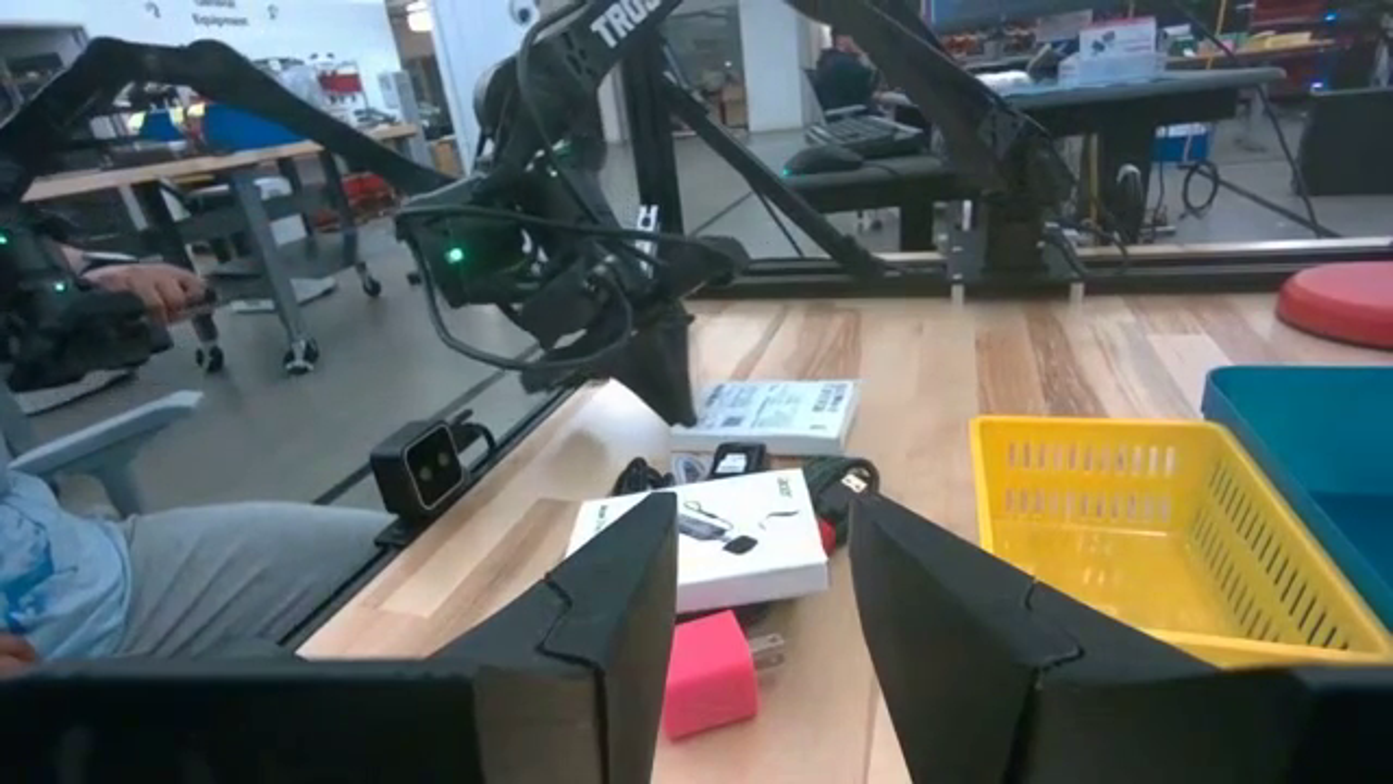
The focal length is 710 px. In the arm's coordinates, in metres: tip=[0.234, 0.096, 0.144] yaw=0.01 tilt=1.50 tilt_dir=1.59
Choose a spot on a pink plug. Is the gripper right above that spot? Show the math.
Pink plug: pixel (712, 687)
Spot straight below the gripper: below the image
Error right in the image ≈ -0.017 m
Error up in the image ≈ 0.105 m
Image right, in the arm's axes = (cos(yaw), sin(yaw)) = (cos(0.01), sin(0.01)) = (1.000, 0.010)
Image up, in the arm's axes = (-sin(yaw), cos(yaw)) = (-0.010, 1.000)
Move = error right × image right + error up × image up = -0.017 × (1.000, 0.010) + 0.105 × (-0.010, 1.000) = (-0.018, 0.105) m
Target = tip + move = (0.234, 0.096) + (-0.018, 0.105) = (0.216, 0.201) m
Distance to move = √((-0.018)² + 0.105²) = 0.107 m
Lined up (within 0.02 m)? 0.107 ≥ 0.02, so no
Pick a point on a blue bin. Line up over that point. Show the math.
Blue bin: pixel (1309, 414)
Spot straight below the gripper: below the image
Error right in the image ≈ 0.289 m
Error up in the image ≈ 0.231 m
Image right, in the arm's axes = (cos(yaw), sin(yaw)) = (cos(0.01), sin(0.01)) = (1.000, 0.010)
Image up, in the arm's axes = (-sin(yaw), cos(yaw)) = (-0.010, 1.000)
Move = error right × image right + error up × image up = 0.289 × (1.000, 0.010) + 0.231 × (-0.010, 1.000) = (0.287, 0.234) m
Target = tip + move = (0.234, 0.096) + (0.287, 0.234) = (0.521, 0.330) m
Distance to move = √(0.287² + 0.234²) = 0.370 m
Lined up before moving (within 0.02 m)? 0.370 ≥ 0.02, so no
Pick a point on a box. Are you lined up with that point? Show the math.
Box: pixel (786, 414)
Spot straight below the gripper: below the image
Error right in the image ≈ 0.035 m
Error up in the image ≈ 0.342 m
Image right, in the arm's axes = (cos(yaw), sin(yaw)) = (cos(0.01), sin(0.01)) = (1.000, 0.010)
Image up, in the arm's axes = (-sin(yaw), cos(yaw)) = (-0.010, 1.000)
Move = error right × image right + error up × image up = 0.035 × (1.000, 0.010) + 0.342 × (-0.010, 1.000) = (0.032, 0.342) m
Target = tip + move = (0.234, 0.096) + (0.032, 0.342) = (0.266, 0.438) m
Distance to move = √(0.032² + 0.342²) = 0.343 m
Lined up (within 0.02 m)? 0.343 ≥ 0.02, so no
